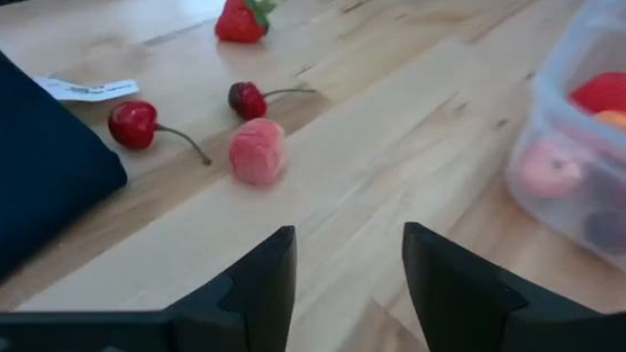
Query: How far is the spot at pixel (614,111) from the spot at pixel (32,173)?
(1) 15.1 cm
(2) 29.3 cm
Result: (2) 29.3 cm
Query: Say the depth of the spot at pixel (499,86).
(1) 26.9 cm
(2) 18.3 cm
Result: (1) 26.9 cm
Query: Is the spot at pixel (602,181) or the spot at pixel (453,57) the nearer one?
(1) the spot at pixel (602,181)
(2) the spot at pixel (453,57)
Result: (1) the spot at pixel (602,181)
